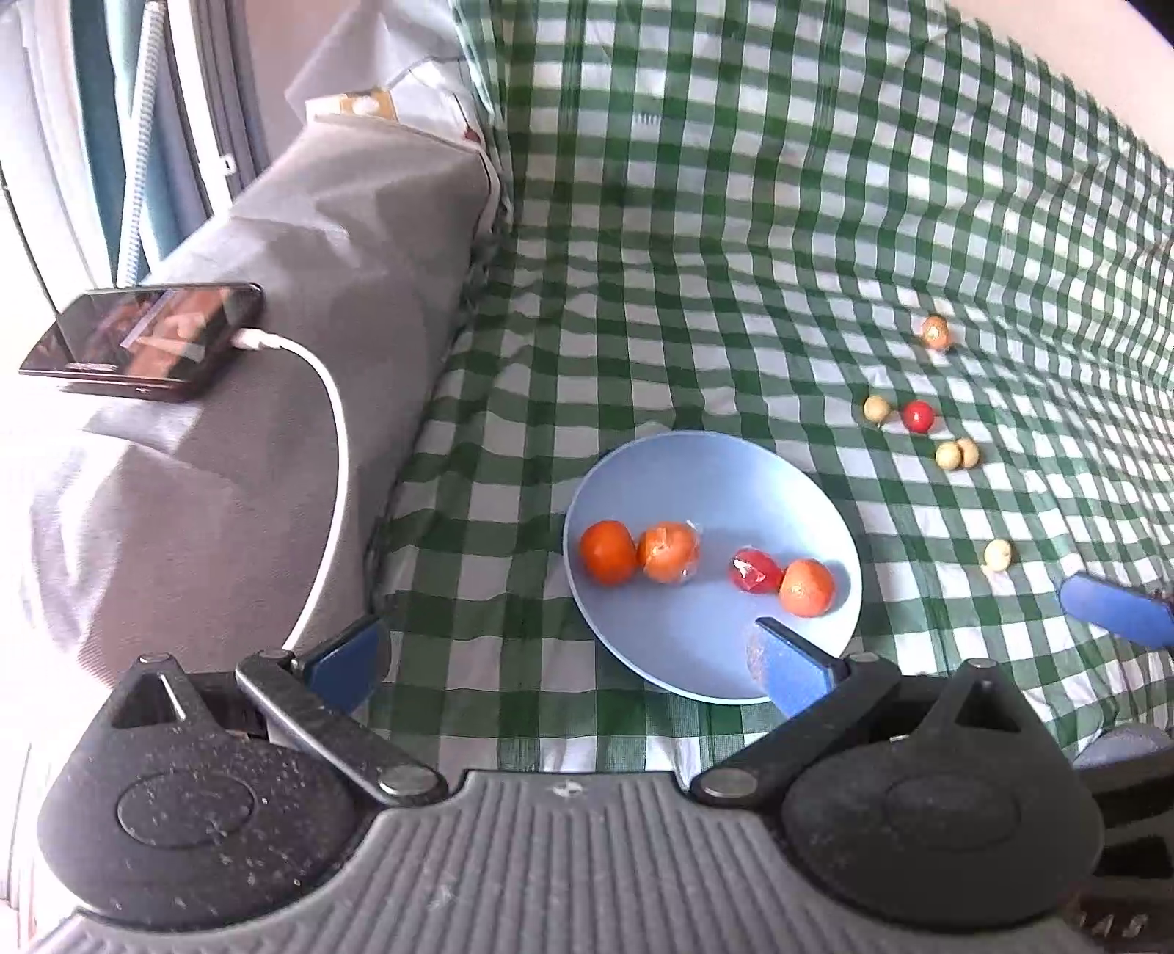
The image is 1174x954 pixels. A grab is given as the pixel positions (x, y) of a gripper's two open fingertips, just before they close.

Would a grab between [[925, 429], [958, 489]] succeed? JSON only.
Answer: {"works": false, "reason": "blocked"}

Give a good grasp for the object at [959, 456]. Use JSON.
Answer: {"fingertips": [[940, 430], [971, 488]]}

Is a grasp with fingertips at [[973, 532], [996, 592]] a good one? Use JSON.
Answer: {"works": false, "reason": "slips"}

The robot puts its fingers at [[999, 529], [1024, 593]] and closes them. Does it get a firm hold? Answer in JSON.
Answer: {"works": false, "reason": "misses"}

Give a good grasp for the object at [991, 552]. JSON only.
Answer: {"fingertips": [[982, 528], [1005, 594]]}

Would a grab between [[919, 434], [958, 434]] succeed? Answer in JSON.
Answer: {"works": false, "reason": "slips"}

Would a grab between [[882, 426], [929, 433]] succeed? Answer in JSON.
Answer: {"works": false, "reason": "slips"}

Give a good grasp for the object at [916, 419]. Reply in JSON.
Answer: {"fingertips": [[893, 418], [936, 423]]}

